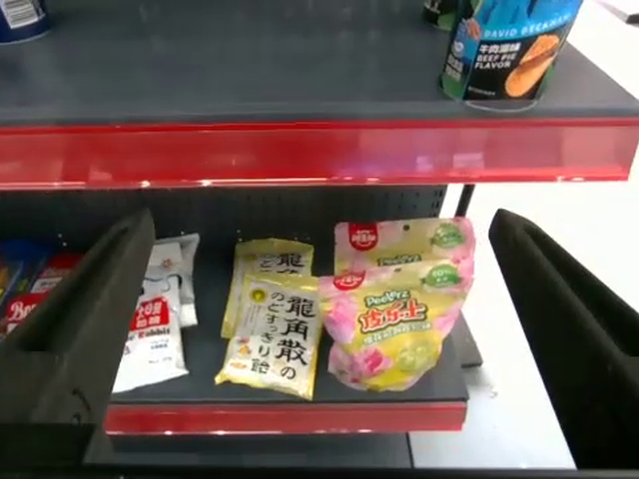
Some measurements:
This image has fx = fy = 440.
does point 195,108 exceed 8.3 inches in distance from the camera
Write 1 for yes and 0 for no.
1
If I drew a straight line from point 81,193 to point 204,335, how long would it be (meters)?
Approx. 0.309 meters.
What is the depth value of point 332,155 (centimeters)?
Approx. 27.6 centimeters.
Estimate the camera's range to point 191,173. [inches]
Approx. 10.8 inches.
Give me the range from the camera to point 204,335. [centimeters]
Approx. 64.2 centimeters.
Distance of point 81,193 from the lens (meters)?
Approx. 0.685 meters.
